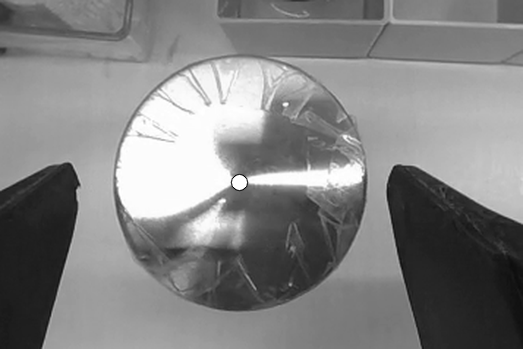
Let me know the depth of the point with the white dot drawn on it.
150 mm
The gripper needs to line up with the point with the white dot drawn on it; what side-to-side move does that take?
right by 2 mm
